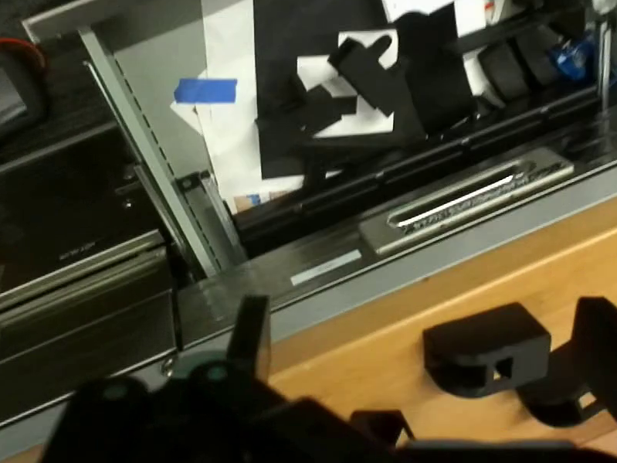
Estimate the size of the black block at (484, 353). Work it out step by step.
Real size ≈ 9.4 cm
Endpoints: (428, 370), (549, 334)
Apparent size = √((549 - 428)² + (370 - 334)²) = 126 px
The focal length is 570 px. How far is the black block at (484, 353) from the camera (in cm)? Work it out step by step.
Depth = focal length · real size / apparent size = 570 · 9.4 / 126 = 42.5 cm
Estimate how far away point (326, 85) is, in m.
0.565
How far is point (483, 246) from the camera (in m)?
0.468
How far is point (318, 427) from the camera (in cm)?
9.1
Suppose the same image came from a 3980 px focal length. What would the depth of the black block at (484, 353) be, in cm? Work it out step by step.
Depth = focal length · real size / apparent size = 3980 · 9.4 / 126 = 296.9 cm
